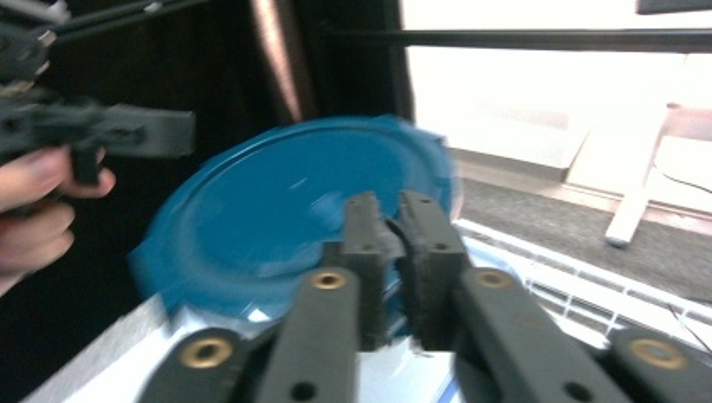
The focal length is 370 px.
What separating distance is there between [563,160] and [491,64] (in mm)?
530

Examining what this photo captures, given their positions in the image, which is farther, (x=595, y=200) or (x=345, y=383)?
(x=595, y=200)

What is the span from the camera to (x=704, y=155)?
156.8cm

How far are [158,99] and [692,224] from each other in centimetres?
190.6

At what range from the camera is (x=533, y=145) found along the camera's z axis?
1617 millimetres

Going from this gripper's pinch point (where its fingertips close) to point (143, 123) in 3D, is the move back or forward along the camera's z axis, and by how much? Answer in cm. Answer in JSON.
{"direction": "forward", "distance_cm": 6.5}

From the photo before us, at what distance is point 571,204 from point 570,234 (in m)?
0.183

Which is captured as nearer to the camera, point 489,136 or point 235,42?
point 235,42

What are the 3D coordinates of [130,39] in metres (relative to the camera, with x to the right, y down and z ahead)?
(-0.623, -0.453, 1.004)

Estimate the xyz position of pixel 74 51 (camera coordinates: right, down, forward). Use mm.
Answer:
(-703, -380, 908)

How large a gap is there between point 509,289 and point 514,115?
169.9 cm

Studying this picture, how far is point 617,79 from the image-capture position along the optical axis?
131.8 centimetres

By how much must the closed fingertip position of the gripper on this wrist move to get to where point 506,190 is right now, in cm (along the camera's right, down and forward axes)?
(68.5, -6.3, 155.1)

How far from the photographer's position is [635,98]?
133.0 cm

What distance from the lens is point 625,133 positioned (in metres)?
1.431

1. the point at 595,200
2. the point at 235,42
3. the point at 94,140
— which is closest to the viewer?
the point at 94,140

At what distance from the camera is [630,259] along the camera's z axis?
1.247 metres

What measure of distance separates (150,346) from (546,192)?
1589mm

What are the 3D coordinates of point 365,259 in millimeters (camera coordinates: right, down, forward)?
(2, 13, 82)

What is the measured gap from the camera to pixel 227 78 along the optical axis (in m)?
1.303

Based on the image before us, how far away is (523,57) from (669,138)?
2.032 feet

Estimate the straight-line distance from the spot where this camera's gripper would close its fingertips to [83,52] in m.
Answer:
1.144

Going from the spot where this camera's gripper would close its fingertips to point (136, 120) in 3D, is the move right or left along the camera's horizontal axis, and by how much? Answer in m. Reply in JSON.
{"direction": "left", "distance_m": 0.115}

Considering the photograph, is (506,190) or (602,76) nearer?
(602,76)

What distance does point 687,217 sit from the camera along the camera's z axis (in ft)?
4.459

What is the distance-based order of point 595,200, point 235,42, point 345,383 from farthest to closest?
point 595,200 > point 235,42 > point 345,383

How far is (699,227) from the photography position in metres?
1.310
